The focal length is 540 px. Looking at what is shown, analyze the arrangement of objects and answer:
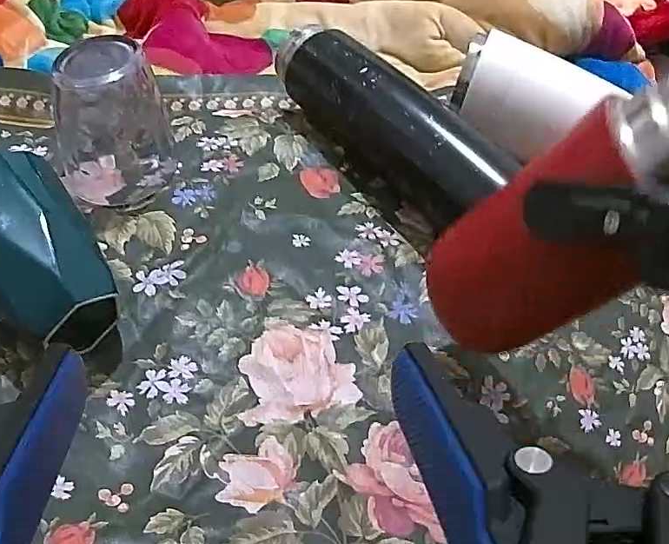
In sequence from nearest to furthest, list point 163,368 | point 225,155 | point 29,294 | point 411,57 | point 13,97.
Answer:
point 29,294, point 163,368, point 225,155, point 13,97, point 411,57

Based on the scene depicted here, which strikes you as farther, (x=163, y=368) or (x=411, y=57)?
(x=411, y=57)

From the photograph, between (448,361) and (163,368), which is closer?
(163,368)

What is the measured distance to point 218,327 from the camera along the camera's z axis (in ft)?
0.836

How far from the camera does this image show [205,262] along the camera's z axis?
0.909ft

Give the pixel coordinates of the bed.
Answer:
(239, 439)

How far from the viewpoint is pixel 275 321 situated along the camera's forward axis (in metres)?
0.262

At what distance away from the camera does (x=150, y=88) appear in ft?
0.898

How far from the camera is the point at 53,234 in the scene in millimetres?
205

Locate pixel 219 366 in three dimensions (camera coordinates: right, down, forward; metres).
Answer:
(-0.052, 0.044, 0.243)

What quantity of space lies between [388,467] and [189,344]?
109 mm

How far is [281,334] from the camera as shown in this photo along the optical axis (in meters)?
0.259

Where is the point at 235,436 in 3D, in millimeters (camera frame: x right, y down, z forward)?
(-41, 72, 223)

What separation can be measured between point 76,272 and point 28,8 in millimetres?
545

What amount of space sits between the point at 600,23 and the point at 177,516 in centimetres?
84.8

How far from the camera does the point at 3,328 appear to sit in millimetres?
228

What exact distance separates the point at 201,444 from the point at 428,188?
17.7cm

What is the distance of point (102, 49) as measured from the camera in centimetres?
25.6
